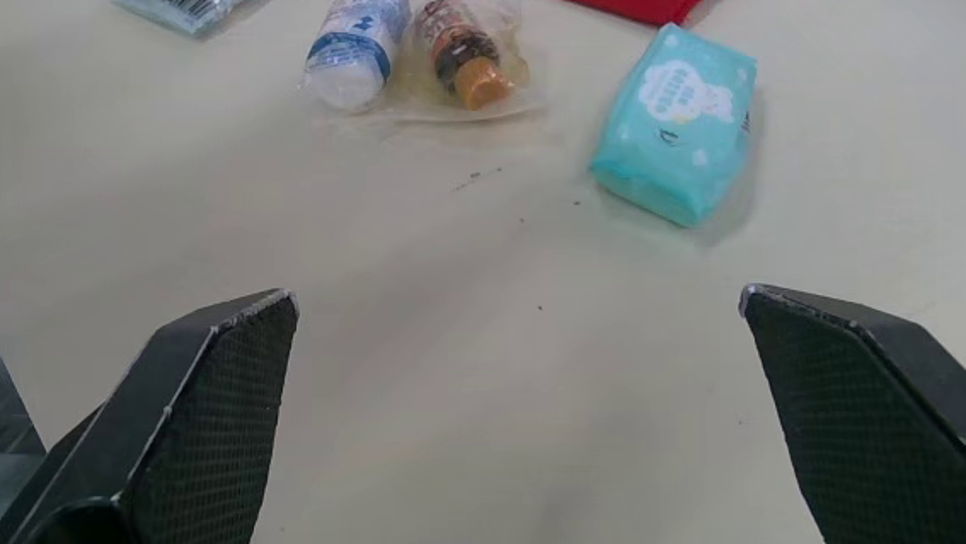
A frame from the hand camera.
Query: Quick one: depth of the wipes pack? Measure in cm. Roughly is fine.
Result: 22 cm
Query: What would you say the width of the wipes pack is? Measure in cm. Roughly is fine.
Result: 5 cm
